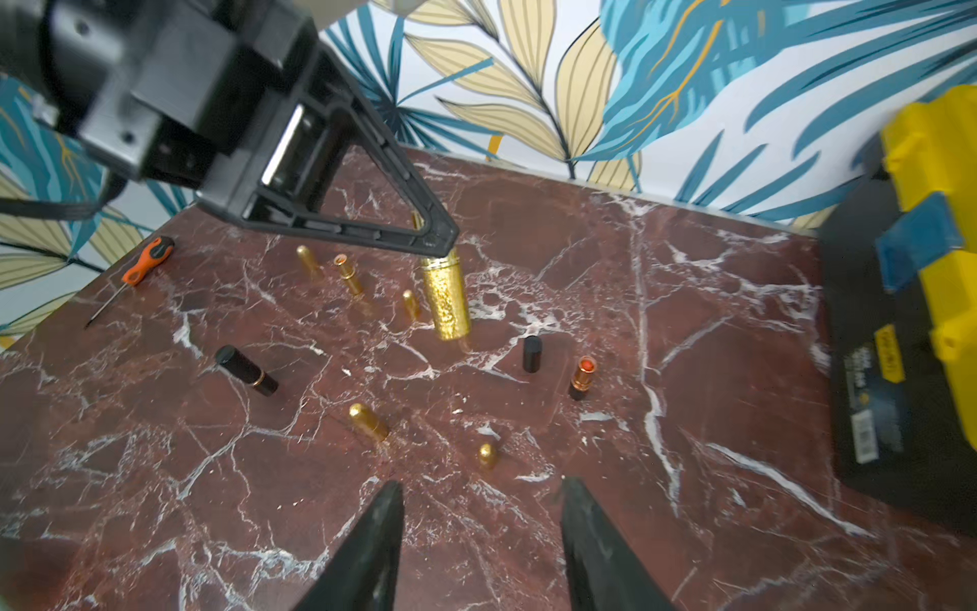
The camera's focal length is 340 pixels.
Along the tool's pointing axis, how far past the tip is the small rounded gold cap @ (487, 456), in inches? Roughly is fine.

about 6 inches

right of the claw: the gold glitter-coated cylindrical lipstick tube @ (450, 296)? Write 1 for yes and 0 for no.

0

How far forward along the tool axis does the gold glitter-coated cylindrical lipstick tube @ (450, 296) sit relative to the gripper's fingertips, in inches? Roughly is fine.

about 3 inches

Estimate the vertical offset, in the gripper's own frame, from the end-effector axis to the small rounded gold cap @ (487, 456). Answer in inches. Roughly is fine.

7 inches down

